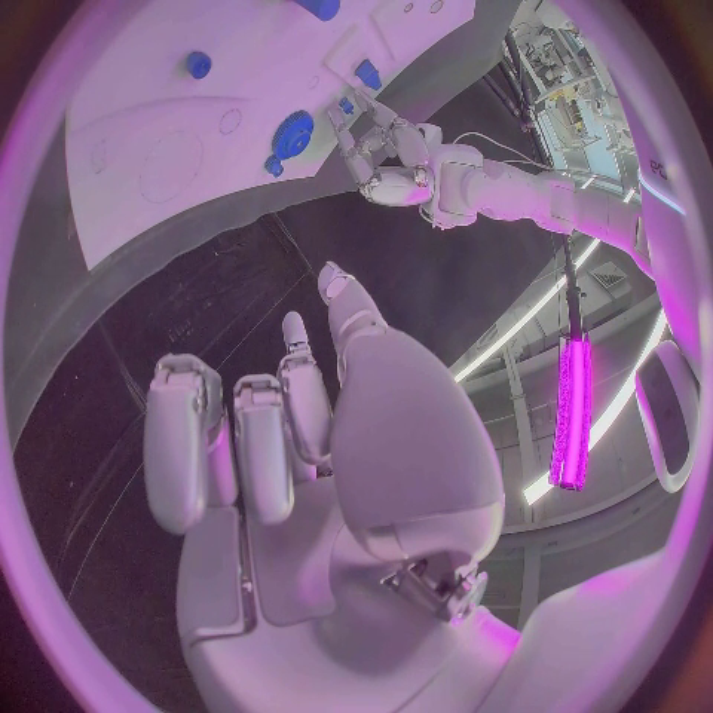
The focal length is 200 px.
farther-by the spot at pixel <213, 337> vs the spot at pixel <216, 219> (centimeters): 41.8
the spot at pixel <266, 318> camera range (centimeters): 81.5
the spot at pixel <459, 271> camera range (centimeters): 82.3
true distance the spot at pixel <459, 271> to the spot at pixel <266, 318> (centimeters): 89.2
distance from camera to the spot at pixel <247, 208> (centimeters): 26.9
